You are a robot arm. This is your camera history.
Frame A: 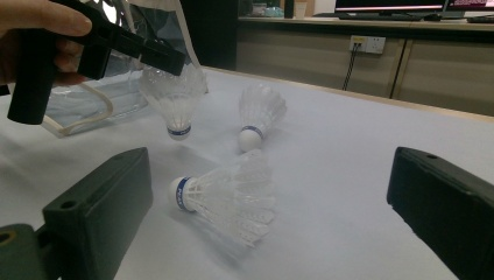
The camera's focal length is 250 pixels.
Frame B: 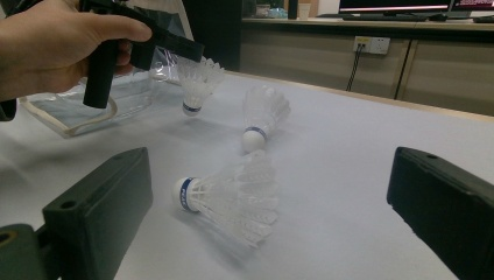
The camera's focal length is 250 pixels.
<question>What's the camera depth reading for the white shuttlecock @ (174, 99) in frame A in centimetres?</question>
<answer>~25.8 cm</answer>
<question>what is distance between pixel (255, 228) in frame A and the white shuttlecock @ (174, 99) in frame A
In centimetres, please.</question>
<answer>~15.3 cm</answer>
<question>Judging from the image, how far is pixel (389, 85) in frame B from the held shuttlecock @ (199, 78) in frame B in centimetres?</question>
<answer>~135.9 cm</answer>
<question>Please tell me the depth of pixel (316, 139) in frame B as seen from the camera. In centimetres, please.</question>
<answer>~31.2 cm</answer>
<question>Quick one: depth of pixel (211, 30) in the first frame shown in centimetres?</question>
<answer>~127.6 cm</answer>
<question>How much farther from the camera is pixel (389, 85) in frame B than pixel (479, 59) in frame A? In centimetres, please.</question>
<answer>23.1 cm</answer>
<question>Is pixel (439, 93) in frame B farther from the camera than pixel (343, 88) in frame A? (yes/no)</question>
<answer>no</answer>
